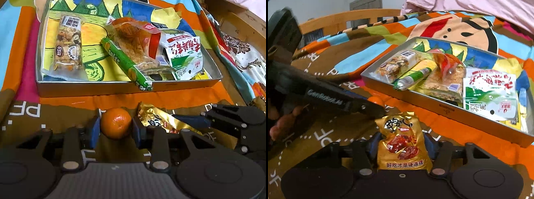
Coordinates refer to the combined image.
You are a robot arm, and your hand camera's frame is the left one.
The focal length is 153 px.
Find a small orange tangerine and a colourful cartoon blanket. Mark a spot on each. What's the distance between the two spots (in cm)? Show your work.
Small orange tangerine: at (116, 123), depth ≈ 13.7 cm
Colourful cartoon blanket: at (1, 44), depth ≈ 15.5 cm
Gap across the image ≈ 17.5 cm
Depth gap = 15.5 − 13.7 = 1.8 cm
Distance = √(gap across the image² + depth gap²) = √(17.5² + 1.8²) = 17.6 cm
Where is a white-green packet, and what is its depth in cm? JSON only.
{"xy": [185, 54], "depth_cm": 24.8}
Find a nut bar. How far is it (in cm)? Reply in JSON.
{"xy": [68, 46], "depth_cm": 18.8}
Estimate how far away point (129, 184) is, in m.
0.048
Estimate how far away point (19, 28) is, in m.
0.192
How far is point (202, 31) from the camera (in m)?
0.434
